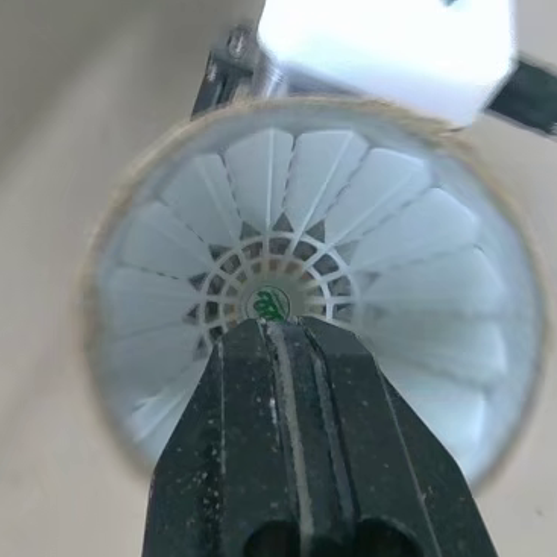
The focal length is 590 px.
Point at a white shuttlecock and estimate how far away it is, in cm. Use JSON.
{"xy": [380, 240], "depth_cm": 11.4}
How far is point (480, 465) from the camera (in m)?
0.099
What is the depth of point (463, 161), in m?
0.103
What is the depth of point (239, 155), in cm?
10.4
